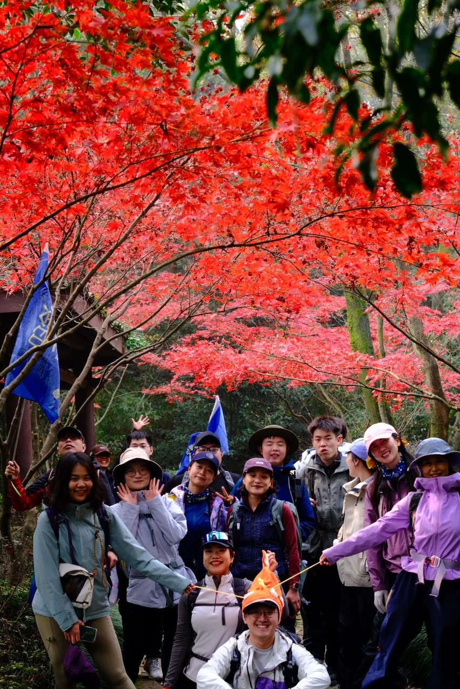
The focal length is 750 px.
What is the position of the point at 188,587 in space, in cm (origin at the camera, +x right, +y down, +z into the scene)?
(-26, 152, 465)

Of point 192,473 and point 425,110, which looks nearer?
point 425,110

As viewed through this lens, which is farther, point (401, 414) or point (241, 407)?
point (241, 407)

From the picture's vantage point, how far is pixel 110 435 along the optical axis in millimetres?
19428

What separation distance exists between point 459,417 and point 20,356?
12.5 metres

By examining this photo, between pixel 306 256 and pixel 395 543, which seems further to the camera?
pixel 306 256

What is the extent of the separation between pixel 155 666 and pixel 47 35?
5146 millimetres

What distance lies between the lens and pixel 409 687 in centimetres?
601

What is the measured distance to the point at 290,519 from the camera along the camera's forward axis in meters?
5.41

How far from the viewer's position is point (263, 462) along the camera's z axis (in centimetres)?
538

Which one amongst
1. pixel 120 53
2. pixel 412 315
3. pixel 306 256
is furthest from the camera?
pixel 412 315

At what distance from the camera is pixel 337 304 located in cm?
1436

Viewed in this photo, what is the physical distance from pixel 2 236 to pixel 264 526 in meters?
3.67

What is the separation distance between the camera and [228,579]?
4863 mm

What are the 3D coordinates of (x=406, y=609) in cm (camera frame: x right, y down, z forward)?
(111, 167, 471)

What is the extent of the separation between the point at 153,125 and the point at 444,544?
3.22 metres

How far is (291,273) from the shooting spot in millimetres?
8502

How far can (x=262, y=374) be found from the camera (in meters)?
11.5

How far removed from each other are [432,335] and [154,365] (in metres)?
8.23

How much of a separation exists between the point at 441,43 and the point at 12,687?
12.8 feet

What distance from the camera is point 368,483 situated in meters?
5.37

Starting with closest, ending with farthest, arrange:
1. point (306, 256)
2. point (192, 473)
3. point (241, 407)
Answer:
point (192, 473) < point (306, 256) < point (241, 407)

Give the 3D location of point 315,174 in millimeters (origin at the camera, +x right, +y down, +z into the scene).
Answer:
(678, -1342, 6043)
